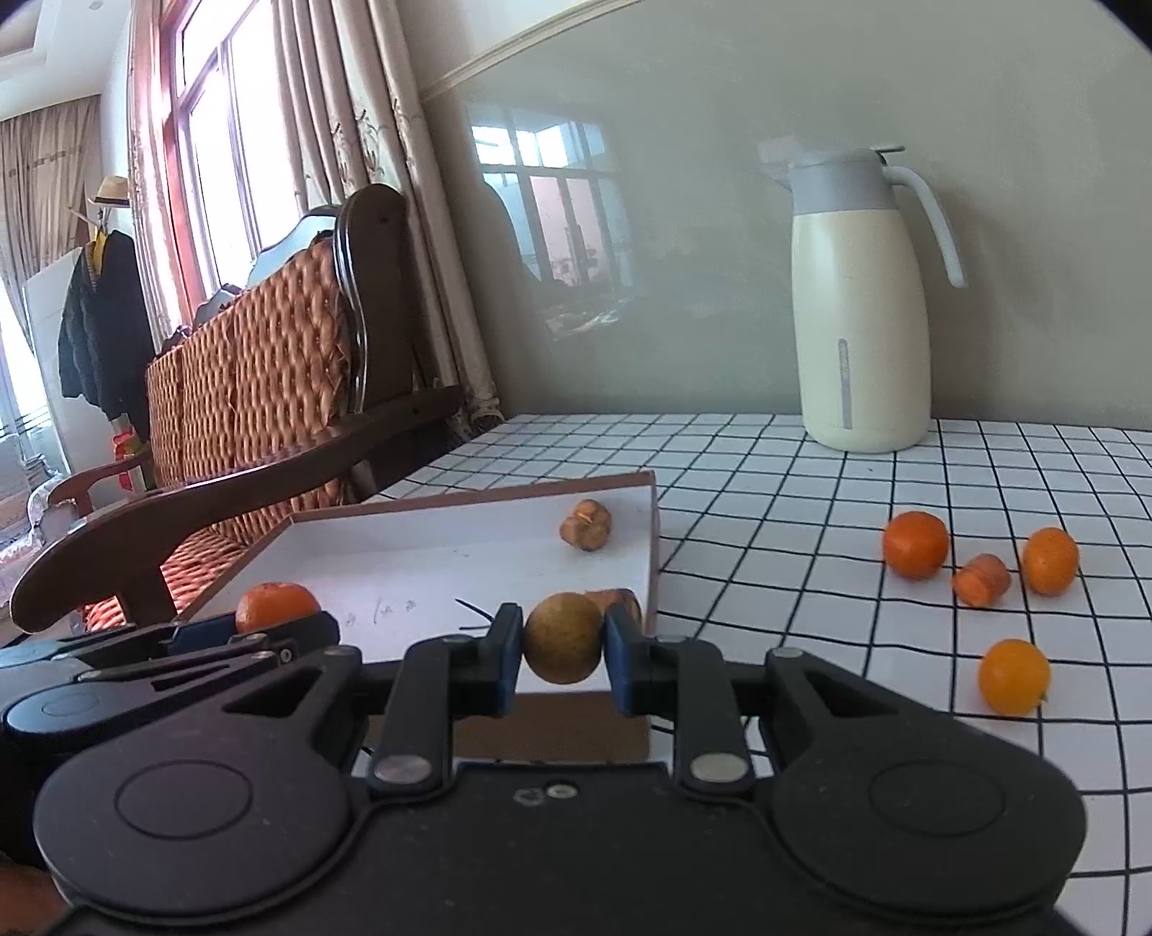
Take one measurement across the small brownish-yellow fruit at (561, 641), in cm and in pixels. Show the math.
True size: about 2.3 cm
Opposite edges: (559, 683), (565, 593)
Size in pixels = sqrt((565 - 559)^2 + (683 - 593)^2) = 90 px
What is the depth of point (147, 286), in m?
1.511
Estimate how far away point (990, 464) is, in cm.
35.0
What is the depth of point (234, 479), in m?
0.504
